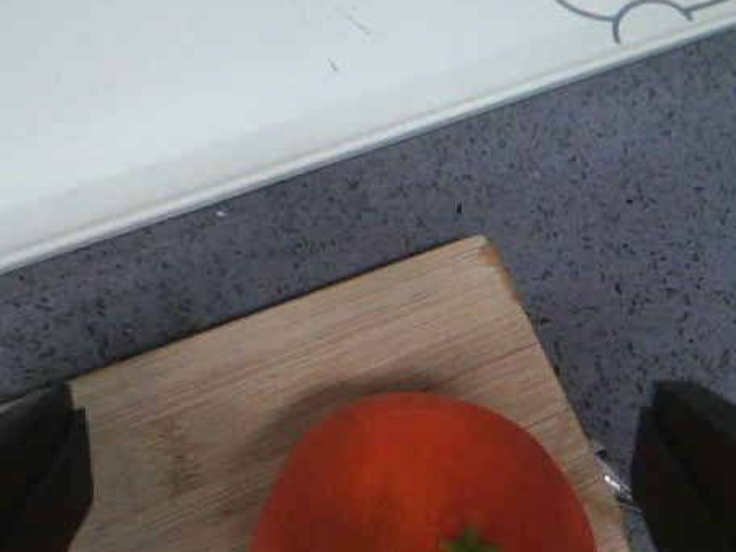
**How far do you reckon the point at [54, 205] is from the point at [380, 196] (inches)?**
4 in

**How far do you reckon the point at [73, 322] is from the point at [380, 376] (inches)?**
3 in

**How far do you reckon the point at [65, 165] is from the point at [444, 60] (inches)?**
5 in

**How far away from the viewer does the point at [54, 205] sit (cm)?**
22 cm

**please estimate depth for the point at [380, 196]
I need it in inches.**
9 in

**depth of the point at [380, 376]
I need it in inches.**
8 in

